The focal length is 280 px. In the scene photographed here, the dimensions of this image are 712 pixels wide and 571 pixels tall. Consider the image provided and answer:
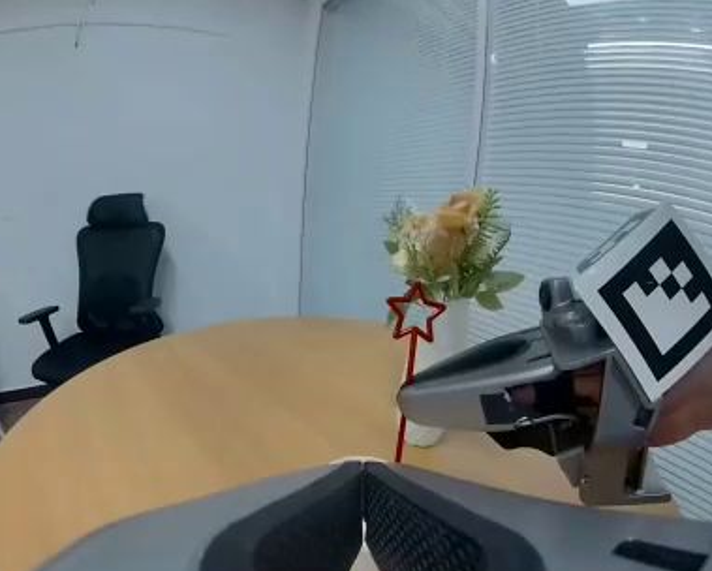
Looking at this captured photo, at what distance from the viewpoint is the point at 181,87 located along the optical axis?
4.514 ft

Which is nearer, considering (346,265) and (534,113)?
(534,113)

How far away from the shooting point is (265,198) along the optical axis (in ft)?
5.500

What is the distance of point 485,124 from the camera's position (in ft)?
2.553

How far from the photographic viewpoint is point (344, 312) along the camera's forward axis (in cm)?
143.1

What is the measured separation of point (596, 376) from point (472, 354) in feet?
0.295

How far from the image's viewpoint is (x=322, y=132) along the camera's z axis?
151.9 cm

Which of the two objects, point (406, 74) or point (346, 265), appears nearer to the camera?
point (406, 74)

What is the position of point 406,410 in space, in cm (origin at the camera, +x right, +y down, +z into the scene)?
(3.6, 8.6, 18.3)

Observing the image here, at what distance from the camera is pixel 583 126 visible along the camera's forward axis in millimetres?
570

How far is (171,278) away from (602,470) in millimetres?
1959

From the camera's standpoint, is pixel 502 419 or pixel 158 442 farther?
pixel 158 442

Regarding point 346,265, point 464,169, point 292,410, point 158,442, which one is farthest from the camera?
point 346,265

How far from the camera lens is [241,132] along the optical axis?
1.560 m

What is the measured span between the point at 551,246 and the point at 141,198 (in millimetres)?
1814

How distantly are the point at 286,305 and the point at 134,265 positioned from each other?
0.935 meters

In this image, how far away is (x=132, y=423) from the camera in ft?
1.000

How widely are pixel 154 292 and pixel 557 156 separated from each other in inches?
80.12

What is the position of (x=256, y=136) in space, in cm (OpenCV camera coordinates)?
(-58.8, -90.4, 158.5)

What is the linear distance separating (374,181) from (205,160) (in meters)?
1.060

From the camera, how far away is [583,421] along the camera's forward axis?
133 millimetres

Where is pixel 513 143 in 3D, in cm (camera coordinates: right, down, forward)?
(44.4, -41.7, 72.2)

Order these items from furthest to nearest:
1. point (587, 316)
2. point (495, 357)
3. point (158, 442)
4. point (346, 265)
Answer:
point (346, 265) > point (158, 442) > point (495, 357) > point (587, 316)
